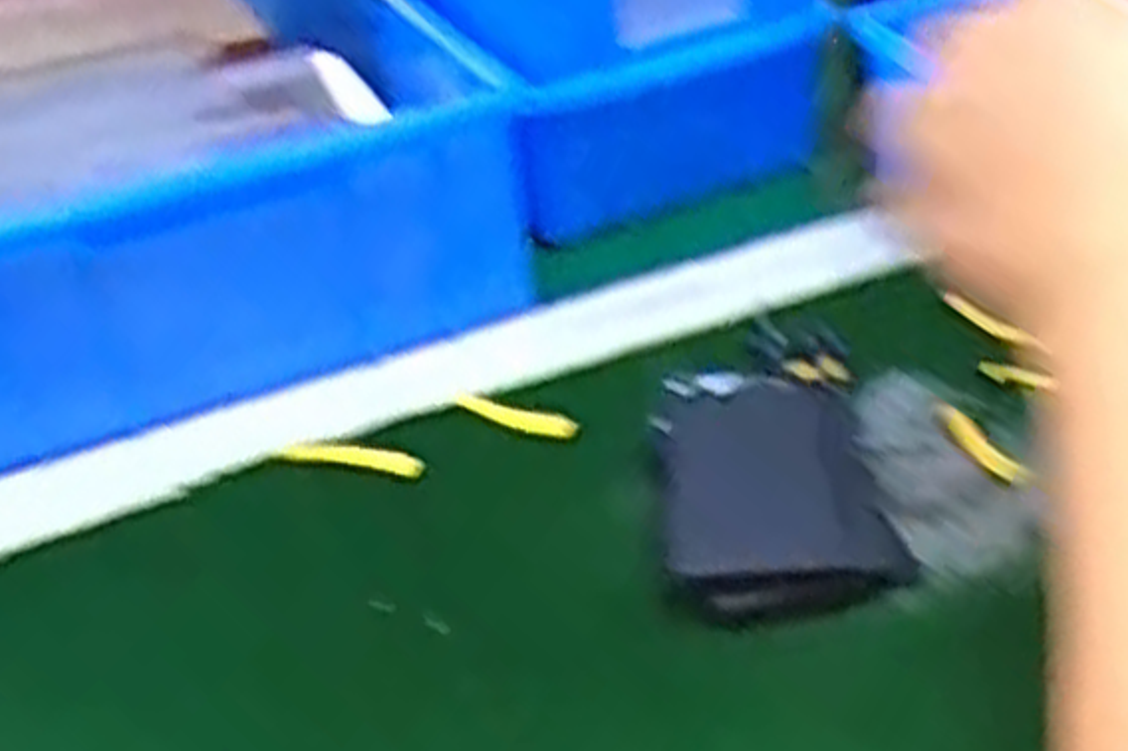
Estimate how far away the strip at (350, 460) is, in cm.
48.5
